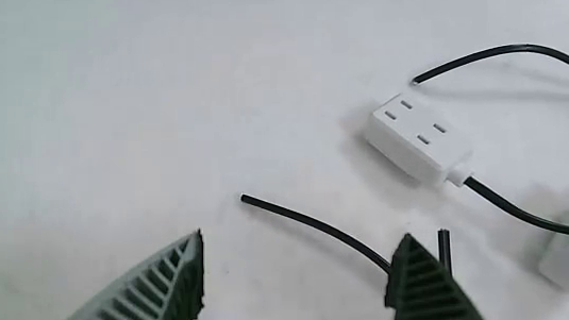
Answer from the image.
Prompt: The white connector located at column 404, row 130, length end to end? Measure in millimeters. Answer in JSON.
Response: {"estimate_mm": 54}

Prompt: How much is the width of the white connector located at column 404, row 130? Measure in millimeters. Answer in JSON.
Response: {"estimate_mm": 33}

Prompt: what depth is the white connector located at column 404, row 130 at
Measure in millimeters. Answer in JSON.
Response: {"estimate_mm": 243}

